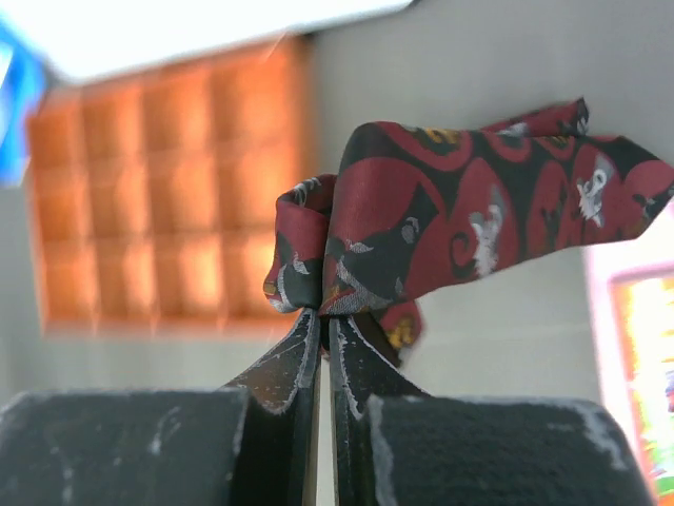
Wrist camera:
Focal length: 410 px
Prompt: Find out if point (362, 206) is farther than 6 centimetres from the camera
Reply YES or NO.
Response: YES.

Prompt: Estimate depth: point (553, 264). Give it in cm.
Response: 34.3 centimetres.

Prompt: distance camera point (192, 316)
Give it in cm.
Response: 43.1 centimetres.

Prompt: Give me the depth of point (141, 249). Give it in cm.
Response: 47.3 centimetres.

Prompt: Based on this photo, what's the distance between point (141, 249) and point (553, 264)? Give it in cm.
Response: 42.7 centimetres.

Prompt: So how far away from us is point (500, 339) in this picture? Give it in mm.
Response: 361 millimetres.

